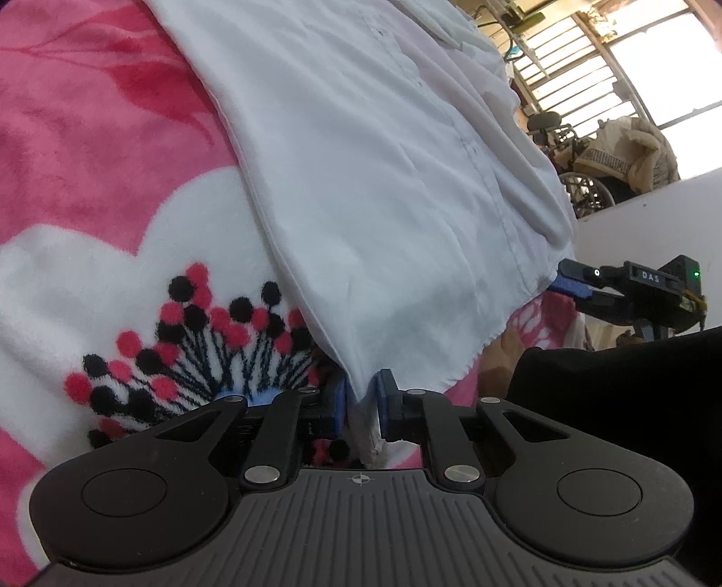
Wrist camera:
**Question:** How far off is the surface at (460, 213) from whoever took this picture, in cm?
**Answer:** 20.8

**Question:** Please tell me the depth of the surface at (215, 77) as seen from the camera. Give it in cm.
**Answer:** 11.7

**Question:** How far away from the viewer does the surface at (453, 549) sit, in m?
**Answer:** 0.041

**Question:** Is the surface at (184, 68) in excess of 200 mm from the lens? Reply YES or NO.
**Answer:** NO

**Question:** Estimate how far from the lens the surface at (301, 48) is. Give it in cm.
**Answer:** 15.5

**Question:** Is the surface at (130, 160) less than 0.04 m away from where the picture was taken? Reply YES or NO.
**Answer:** NO

